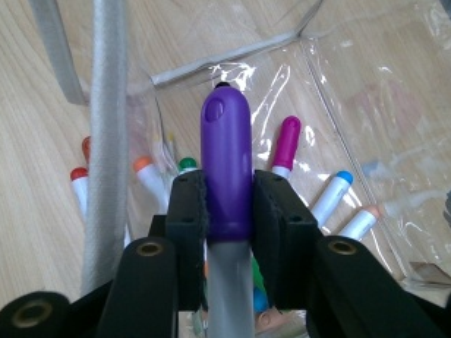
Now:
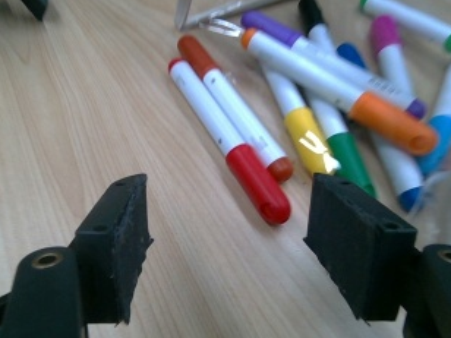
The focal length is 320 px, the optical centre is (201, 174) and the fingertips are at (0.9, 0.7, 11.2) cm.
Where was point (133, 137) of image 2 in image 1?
[38, 246]
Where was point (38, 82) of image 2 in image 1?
out of view
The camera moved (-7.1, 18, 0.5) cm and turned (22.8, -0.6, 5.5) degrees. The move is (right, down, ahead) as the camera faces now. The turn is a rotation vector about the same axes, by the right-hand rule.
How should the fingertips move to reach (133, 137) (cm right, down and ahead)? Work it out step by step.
In image 1: (38, 246)
Lens distortion: small
Without the rotation = (38, 246) rotated by (-22.8, 0.6, -5.5) degrees = (25, 421)
Shift in y = 421 − 137 = 284 px
Pixels from centre = 421 − 174 = 247 px
Depth = (focal length × move down − pixels from centre × move ahead) / shift = (320 × 18 − 247 × 0.5) / 284 = (5760 − 123.5) / 284 = 5636.5 / 284 = 19.8 cm
Right of the camera = (x − centre x) × depth / focal length = (133 − 201) × 19.8 / 320 = -4.2 cm
Down from the camera = (y − centre y) × depth / focal length = (137 − 174) × 19.8 / 320 = -2.3 cm
Offset = (right, down, depth) − fingertips = (-4.2, -2.3, 19.8) − (0.9, 0.7, 11.2) = (-5.1, -3.0, 8.6) cm
Is that point where the fingertips would close? no
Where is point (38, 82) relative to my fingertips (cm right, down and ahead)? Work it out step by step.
In image 1: out of view, so can't triangulate
Depth ≈ 22.3 cm
Right of the camera ≈ -11.5 cm
Down from the camera ≈ -6.5 cm
Offset = (right, down, depth) − fingertips = (-11.5, -6.5, 22.3) − (0.9, 0.7, 11.2) = (-12.4, -7.2, 11.1) cm
Is that point where the fingertips would close? no
